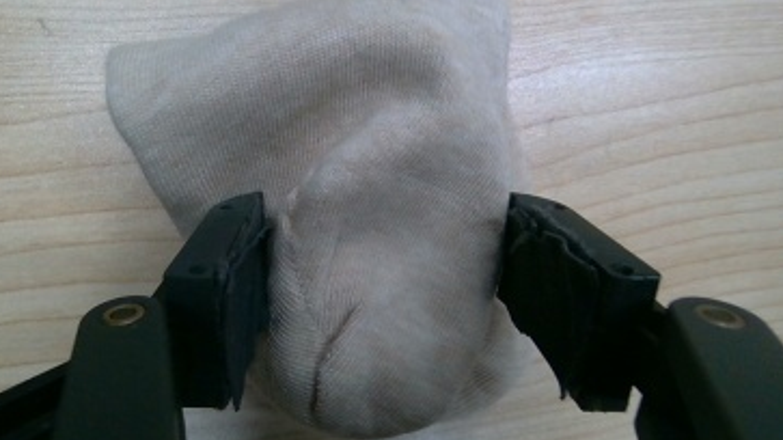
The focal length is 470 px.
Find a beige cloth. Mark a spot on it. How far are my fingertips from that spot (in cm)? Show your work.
Where the fingertips would meet: at (378, 253), depth ~ 11.4 cm
Beige cloth: at (326, 106), depth ~ 9.3 cm
Ahead = object depth - fingertip depth = 9.3 - 11.4 = -2.1 cm
Right of the fingertips ~ -1.2 cm
Down from the fingertips ~ -3.0 cm
Total distance = sqrt(ahead**2 + right**2 + down**2) = sqrt((-2.1)**2 + (-1.2)**2 + (-3.0)**2) = 3.9 cm
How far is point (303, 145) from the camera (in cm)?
9.4
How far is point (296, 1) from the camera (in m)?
0.107
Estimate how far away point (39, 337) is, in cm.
11.1
